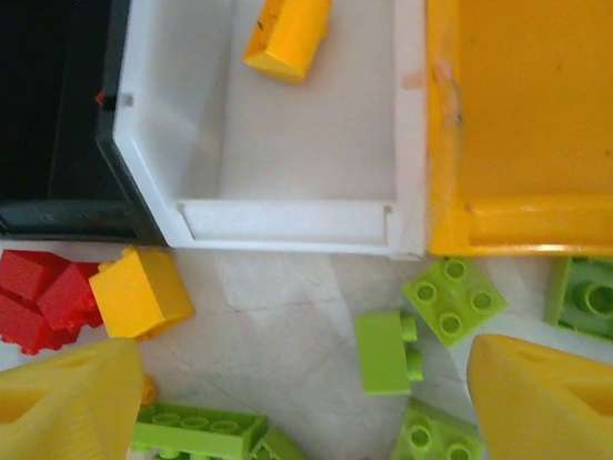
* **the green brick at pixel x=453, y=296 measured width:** 3.1 centimeters.
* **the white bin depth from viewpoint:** 24.2 centimeters.
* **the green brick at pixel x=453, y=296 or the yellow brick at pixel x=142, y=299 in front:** The green brick.
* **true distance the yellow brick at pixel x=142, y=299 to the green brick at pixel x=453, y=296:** 14.6 centimeters.
